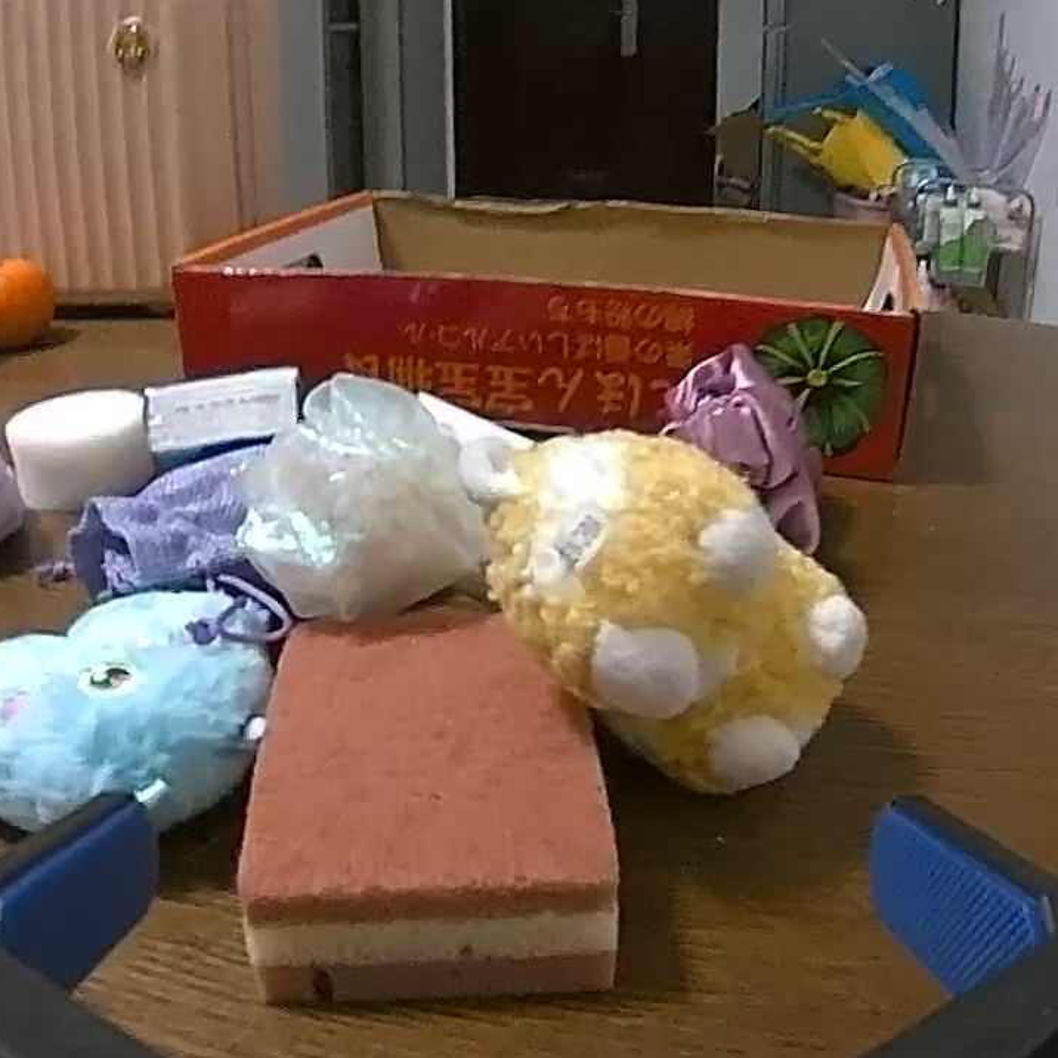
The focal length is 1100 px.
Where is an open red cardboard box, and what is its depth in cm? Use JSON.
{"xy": [545, 346], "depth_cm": 43.9}
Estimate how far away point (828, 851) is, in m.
0.237
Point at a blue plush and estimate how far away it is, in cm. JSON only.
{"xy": [92, 712], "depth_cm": 22.2}
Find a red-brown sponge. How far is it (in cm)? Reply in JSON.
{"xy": [424, 788], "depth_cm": 21.0}
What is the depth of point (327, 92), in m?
3.589
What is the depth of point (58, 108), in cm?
61.3
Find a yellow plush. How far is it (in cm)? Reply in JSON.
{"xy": [661, 611], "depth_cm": 19.9}
